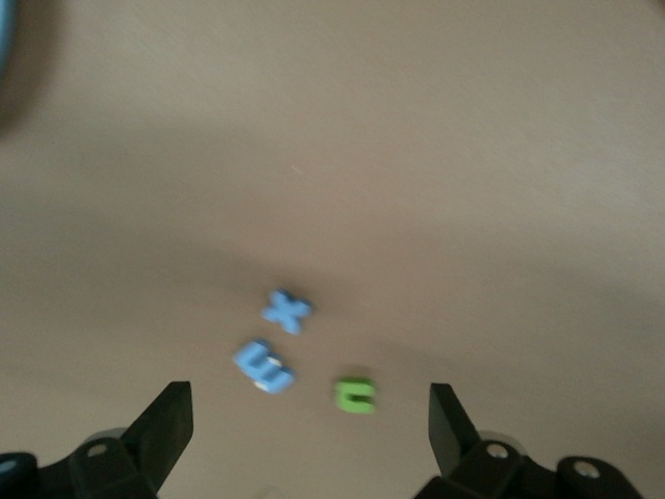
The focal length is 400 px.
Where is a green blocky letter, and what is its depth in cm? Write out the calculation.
Pixel: (354, 395)
Edges: (336, 395), (373, 395)
Span in the image = 373 - 336 = 37 px
Actual span ~ 2.7 cm
Depth = focal length * actual span / span in the image = 400 * 2.7 / 37 = 29.2 cm
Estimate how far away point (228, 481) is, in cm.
31.4
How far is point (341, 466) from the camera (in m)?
0.302
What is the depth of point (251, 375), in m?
0.280
